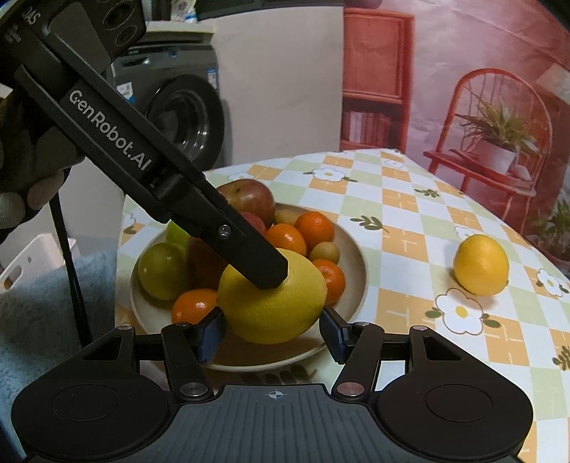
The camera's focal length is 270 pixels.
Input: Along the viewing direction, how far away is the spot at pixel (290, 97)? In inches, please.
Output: It's about 40.6 inches away.
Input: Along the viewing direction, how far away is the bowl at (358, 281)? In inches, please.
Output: It's about 7.8 inches away.
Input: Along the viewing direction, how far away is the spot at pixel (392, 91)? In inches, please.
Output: It's about 24.2 inches away.
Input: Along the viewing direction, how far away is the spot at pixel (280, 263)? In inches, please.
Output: It's about 4.6 inches away.
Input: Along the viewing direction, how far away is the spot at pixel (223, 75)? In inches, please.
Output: It's about 41.9 inches away.
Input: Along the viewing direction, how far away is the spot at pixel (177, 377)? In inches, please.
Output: It's about 2.4 inches away.
